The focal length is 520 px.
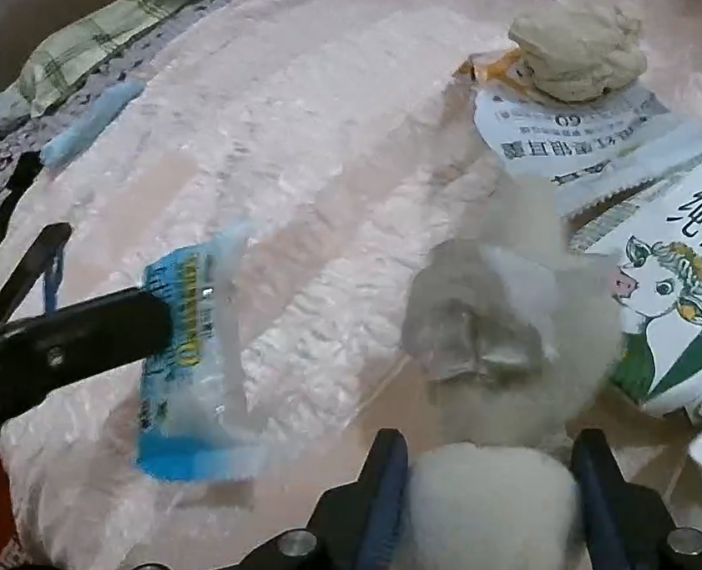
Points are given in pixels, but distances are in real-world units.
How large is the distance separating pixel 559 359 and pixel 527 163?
0.357 feet

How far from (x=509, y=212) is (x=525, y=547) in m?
0.078

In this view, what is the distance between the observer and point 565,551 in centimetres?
8.0

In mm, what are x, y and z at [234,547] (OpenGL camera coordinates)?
(-44, -87, -158)

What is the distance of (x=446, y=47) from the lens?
333 millimetres

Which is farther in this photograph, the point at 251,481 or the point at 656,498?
the point at 251,481

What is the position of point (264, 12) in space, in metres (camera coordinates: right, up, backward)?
(-0.130, 0.345, -0.594)

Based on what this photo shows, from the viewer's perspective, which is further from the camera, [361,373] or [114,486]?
[114,486]

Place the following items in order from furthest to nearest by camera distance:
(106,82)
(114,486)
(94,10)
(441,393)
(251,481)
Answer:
1. (94,10)
2. (106,82)
3. (114,486)
4. (251,481)
5. (441,393)

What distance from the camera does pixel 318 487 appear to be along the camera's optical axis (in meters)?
0.161

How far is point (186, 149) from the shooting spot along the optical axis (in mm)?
412

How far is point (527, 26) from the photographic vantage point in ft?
0.606

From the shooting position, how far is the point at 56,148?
1.976 ft

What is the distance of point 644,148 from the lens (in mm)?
159

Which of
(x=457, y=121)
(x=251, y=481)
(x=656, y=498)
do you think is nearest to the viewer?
(x=656, y=498)

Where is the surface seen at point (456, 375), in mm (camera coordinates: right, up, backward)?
(23, -20, -109)

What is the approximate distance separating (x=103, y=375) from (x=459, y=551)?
23.6 cm

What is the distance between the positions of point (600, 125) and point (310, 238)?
0.139 m

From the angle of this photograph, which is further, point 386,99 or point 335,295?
point 386,99

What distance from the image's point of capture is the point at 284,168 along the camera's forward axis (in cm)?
31.1

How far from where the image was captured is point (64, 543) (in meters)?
0.205

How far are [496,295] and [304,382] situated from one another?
0.112 m

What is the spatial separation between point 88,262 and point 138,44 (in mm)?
868
